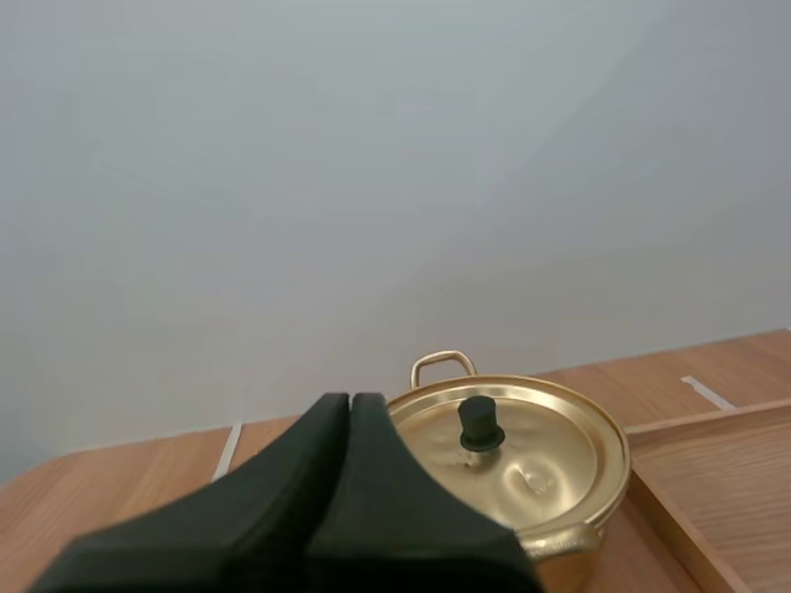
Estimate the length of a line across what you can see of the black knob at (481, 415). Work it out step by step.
Actual size ≈ 3.2 cm
Endpoints: (480, 395), (483, 451)
Size in pixels = √((483 - 480)² + (451 - 395)²) = 56 px
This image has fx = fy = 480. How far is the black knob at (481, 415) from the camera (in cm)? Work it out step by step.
Distance from the camera = focal length × actual size / size in pixels = 480 × 3.2 / 56 = 27.4 cm
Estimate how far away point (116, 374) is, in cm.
46.8
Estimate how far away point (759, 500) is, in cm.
30.2
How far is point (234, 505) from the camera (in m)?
0.065
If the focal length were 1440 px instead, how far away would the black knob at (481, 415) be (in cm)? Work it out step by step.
Distance from the camera = focal length × actual size / size in pixels = 1440 × 3.2 / 56 = 82.3 cm
